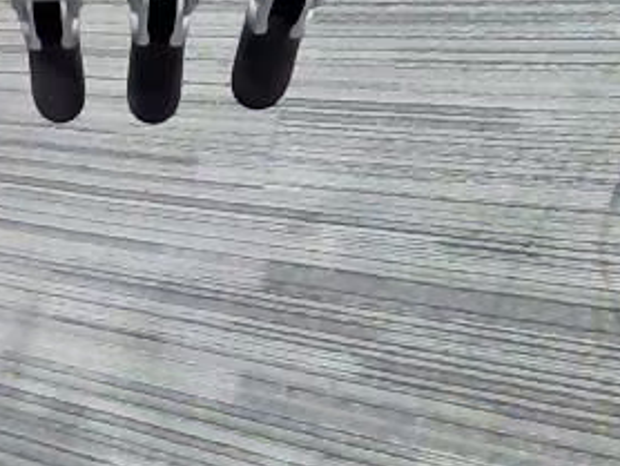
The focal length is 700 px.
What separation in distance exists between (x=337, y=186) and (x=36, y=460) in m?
0.342

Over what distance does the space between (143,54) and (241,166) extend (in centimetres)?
44.5

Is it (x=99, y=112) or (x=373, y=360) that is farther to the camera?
(x=99, y=112)

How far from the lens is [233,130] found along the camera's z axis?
635mm

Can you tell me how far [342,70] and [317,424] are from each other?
30.7cm

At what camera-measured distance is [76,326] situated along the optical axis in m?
0.585

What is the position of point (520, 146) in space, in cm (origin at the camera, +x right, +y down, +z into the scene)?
(15.5, -6.6, 59.4)

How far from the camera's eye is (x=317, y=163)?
612mm

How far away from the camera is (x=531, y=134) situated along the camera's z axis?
1.955 ft

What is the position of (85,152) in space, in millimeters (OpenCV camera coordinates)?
(-215, -79, 650)

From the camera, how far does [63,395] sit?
56.5 centimetres

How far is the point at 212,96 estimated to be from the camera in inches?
25.63

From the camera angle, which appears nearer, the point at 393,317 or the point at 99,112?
the point at 393,317

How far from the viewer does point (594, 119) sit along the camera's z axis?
594mm

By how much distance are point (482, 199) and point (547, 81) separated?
110mm

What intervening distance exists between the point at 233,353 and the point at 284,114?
218 millimetres

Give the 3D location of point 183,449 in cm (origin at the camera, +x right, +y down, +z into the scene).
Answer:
(-9.8, 17.1, 53.6)

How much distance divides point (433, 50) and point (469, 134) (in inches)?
3.38

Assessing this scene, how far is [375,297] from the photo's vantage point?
1.847 ft

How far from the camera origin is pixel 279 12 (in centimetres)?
15.3
